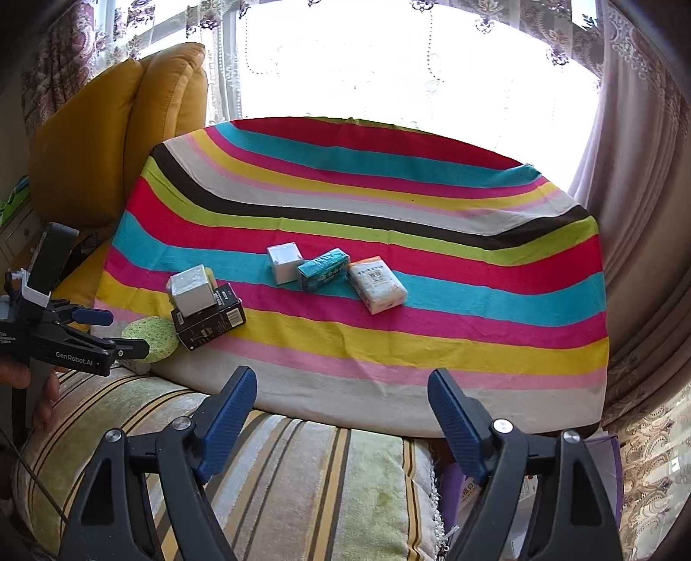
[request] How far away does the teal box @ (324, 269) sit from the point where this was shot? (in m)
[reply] 0.341 meters
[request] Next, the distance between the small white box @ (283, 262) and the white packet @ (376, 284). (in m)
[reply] 0.122 meters
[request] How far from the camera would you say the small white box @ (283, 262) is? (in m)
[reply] 0.337 meters
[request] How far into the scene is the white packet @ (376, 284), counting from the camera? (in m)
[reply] 0.328 meters
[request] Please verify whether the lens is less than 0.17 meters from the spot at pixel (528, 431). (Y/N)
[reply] N
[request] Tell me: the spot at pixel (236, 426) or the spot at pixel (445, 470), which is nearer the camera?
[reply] The spot at pixel (236, 426)
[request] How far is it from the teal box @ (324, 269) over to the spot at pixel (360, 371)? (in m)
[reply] 0.137 meters
